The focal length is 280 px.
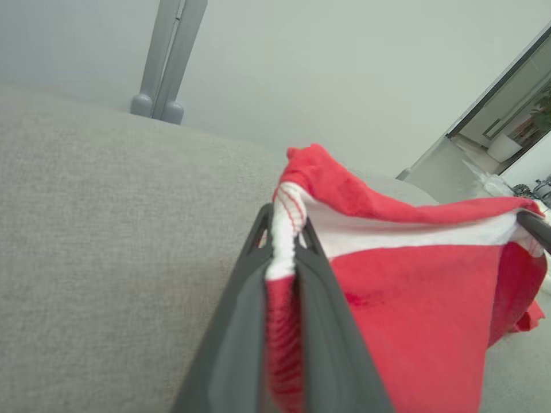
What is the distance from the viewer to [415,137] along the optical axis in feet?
3.343

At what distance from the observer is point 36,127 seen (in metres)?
0.229

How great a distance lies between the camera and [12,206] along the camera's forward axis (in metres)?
0.172

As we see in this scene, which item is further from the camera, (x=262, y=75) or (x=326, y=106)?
(x=326, y=106)

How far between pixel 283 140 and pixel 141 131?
0.548 m

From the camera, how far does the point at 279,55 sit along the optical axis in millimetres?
615

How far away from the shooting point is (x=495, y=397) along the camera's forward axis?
0.898 feet

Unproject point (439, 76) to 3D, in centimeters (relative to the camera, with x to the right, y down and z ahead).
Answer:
(49.7, -39.4, 82.5)

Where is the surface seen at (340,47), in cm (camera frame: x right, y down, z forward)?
(15.6, -37.7, 65.0)

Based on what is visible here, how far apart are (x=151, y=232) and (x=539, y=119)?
529.4 cm

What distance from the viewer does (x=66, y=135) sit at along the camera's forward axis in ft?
0.784

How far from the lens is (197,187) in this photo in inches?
10.50

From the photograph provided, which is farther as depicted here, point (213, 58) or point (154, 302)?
point (213, 58)

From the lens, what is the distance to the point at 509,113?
13.574 ft

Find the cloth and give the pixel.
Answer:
[411,298]

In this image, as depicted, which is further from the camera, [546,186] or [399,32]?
[546,186]

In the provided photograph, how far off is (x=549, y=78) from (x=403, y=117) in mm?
4646

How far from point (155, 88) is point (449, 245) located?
61.3cm
